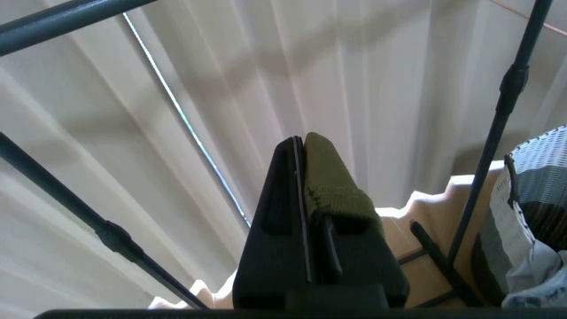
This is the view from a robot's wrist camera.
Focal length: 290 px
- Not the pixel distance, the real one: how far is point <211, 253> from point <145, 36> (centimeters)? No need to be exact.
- 76 cm
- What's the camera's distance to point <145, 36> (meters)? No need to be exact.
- 0.51 m
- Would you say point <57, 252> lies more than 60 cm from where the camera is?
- yep
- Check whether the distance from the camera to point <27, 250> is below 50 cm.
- nope
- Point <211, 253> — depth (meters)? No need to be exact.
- 1.04 m
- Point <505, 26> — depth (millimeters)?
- 752 mm
